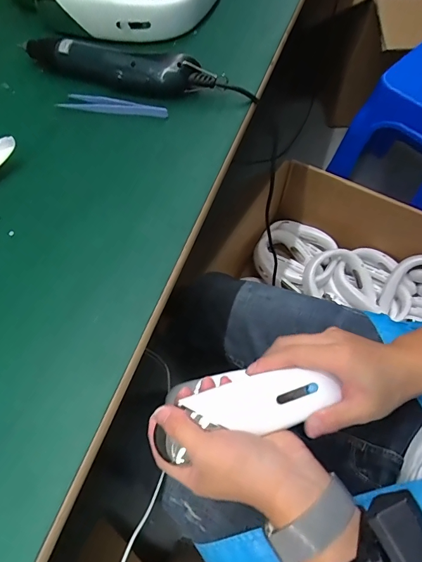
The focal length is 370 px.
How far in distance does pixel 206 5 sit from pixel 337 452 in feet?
1.881

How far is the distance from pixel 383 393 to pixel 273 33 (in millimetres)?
560

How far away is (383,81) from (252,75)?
1.615 feet

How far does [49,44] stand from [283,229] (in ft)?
2.825

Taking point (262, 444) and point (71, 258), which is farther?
point (71, 258)

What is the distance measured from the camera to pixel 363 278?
1.122m

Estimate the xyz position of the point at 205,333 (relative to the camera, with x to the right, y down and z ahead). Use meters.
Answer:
(-0.009, 0.090, 0.634)

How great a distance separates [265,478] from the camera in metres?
0.274

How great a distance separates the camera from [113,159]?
1.342ft

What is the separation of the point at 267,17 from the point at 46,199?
1.553ft

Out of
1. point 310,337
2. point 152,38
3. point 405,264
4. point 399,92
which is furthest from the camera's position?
point 405,264

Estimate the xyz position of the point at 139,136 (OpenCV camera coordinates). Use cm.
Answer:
(-8.0, -16.1, 41.4)

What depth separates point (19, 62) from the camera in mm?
474

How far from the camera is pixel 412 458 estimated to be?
14.59 inches

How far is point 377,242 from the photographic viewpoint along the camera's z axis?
44.35 inches

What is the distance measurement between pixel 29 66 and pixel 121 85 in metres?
0.138

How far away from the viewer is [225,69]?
707 millimetres

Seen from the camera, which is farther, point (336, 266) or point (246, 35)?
point (336, 266)

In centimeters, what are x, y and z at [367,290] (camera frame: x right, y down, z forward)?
(47.9, 2.8, 114.5)

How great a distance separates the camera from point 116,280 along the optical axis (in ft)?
1.288

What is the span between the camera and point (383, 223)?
1.051 meters

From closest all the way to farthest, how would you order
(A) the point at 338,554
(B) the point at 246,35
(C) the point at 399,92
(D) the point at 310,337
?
(A) the point at 338,554, (D) the point at 310,337, (B) the point at 246,35, (C) the point at 399,92

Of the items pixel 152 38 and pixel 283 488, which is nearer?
pixel 283 488
